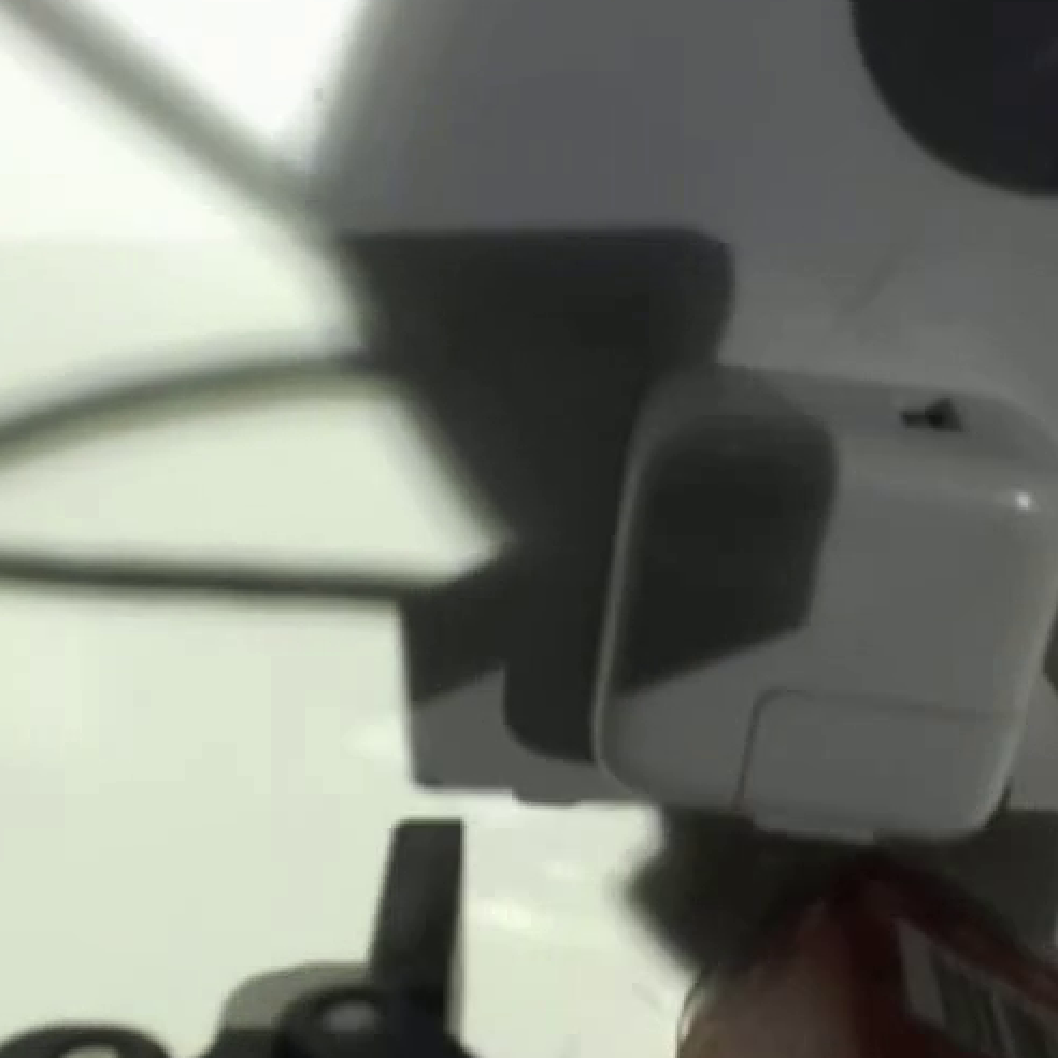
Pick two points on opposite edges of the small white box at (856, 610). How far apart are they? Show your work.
Actual size ≈ 4.5 cm
Edge pixels: (610, 577), (1051, 637)
Size in pixels = √((1051 − 610)² + (637 − 577)²) = 445 px
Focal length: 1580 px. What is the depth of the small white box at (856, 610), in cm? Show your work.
Depth = focal length × actual size / size in pixels = 1580 × 4.5 / 445 = 16.0 cm
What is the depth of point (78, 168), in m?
0.176
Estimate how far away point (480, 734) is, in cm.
20.5
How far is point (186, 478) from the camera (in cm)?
19.3
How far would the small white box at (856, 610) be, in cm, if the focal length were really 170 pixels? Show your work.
Depth = focal length × actual size / size in pixels = 170 × 4.5 / 445 = 1.7 cm
